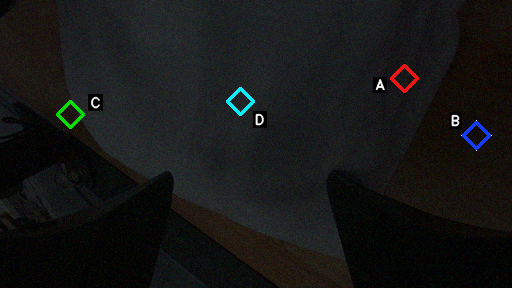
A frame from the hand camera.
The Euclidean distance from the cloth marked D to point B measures 0.109 m.
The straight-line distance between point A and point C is 0.394 m.
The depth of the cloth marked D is 0.138 m.
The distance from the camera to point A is 0.108 m.
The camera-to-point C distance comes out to 0.348 m.
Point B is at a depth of 0.110 m.
